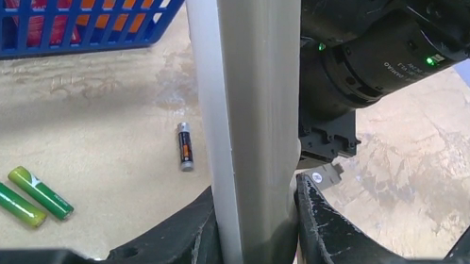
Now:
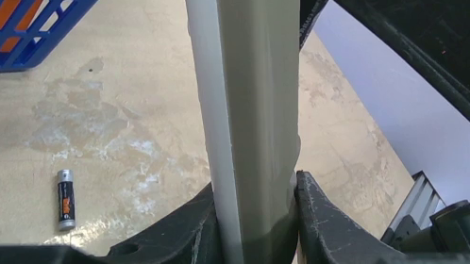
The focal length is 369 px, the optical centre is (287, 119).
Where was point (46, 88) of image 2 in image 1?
[165, 60]
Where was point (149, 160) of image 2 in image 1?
hidden
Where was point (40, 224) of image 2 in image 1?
[167, 164]
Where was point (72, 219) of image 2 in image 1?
[190, 161]
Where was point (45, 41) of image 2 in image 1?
[162, 20]
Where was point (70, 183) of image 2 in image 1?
[187, 133]
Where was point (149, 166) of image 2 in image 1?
hidden
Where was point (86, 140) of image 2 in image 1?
[197, 101]
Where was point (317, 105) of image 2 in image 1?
hidden
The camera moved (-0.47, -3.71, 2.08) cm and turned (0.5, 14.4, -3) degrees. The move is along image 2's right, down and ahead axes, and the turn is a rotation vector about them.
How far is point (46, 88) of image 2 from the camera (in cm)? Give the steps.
Same point in image 1: (165, 60)
Lens distortion: small
Corrected for the turn = (165, 60) rotated by (-0.5, -14.4, 3) degrees = (54, 46)
Disparity in y = 46 − 88 = -42 px
Pixels from centre = 46 − 119 = -73 px
Depth = (focal length × move down − pixels from centre × move ahead) ÷ disparity = (369 × (-3.71) − (-73) × 2.08) ÷ (-42) = (-1368.99 − (-151.84)) ÷ (-42) = -1217.15 ÷ (-42) = 29.0 cm
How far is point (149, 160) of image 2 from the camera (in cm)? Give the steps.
Same point in image 1: hidden, so can't triangulate
Depth ≈ 32.6 cm
